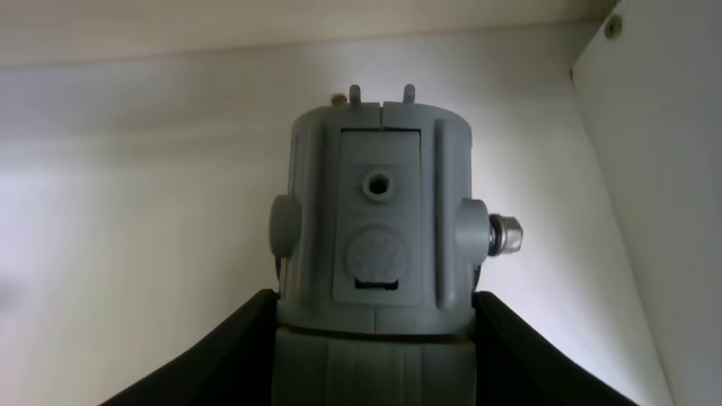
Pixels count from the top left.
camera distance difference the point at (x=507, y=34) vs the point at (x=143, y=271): 3.0 centimeters.
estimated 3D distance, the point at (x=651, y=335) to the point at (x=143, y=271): 18.7 centimeters.
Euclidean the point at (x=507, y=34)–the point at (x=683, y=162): 9.6 centimeters.
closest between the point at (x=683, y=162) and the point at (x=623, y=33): The point at (x=683, y=162).
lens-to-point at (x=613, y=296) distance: 12.9 centimeters.
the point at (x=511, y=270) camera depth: 13.5 centimeters.
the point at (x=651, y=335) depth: 12.4 centimeters.
